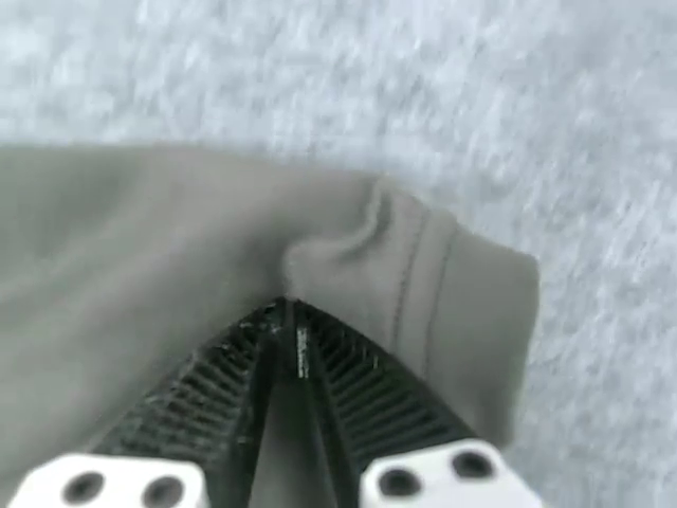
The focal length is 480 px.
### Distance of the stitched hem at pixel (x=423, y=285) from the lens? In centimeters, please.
~12.5 centimeters.

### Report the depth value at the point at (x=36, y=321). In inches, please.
~4.6 inches.

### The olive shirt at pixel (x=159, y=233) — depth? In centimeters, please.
~12.0 centimeters.

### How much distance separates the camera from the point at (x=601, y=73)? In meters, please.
~0.125 meters.

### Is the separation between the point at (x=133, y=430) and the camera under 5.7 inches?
Yes.

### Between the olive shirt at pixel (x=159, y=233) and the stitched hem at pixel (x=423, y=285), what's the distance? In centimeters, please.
~6.8 centimeters.

